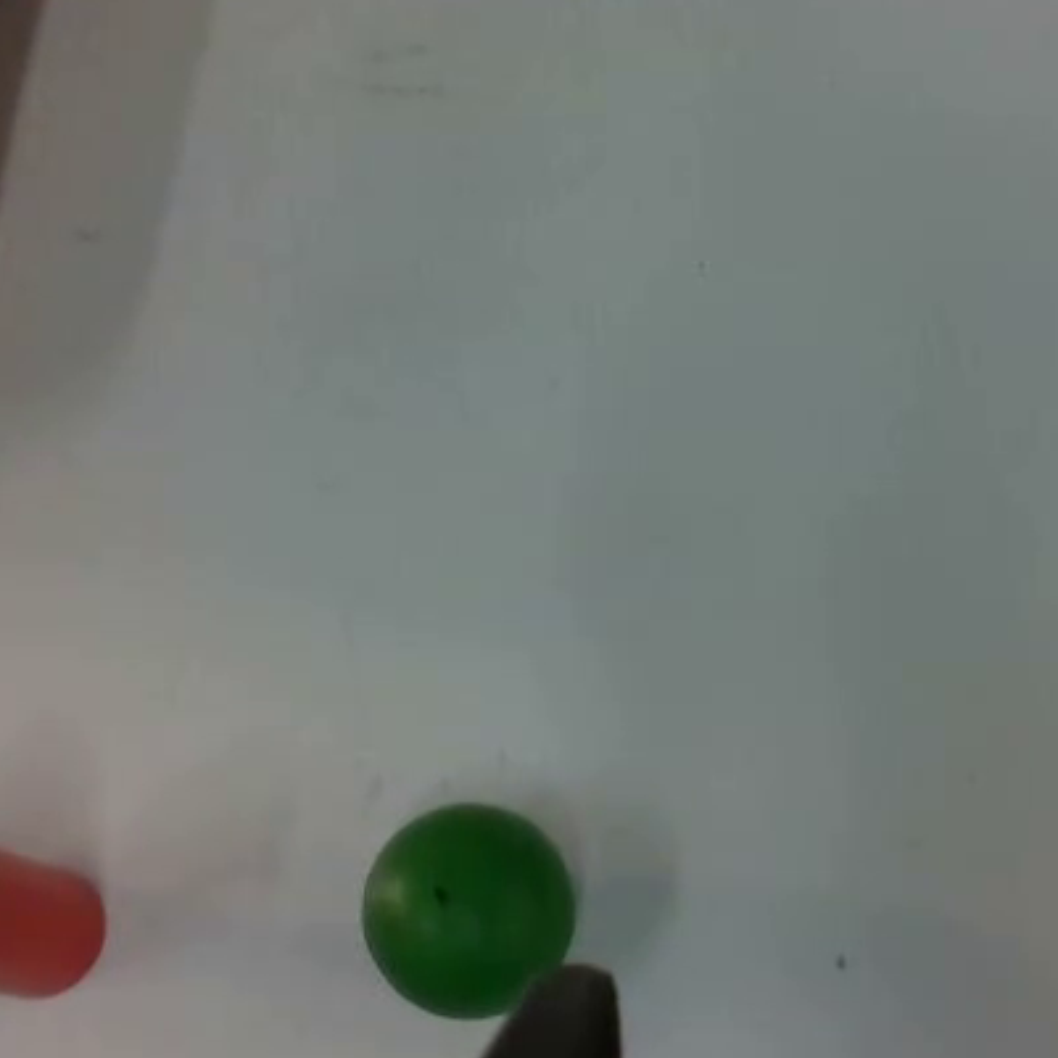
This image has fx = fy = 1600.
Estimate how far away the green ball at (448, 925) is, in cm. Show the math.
Actual size ≈ 4.2 cm
Edge pixels: (391, 980), (545, 836)
Apparent size = sqrt((545 - 391)^2 + (980 - 836)^2) = 211 px
Depth = focal length * actual size / apparent size = 1600 * 4.2 / 211 = 31.8 cm
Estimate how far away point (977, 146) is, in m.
0.415
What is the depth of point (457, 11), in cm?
43.5
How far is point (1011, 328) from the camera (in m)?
0.397
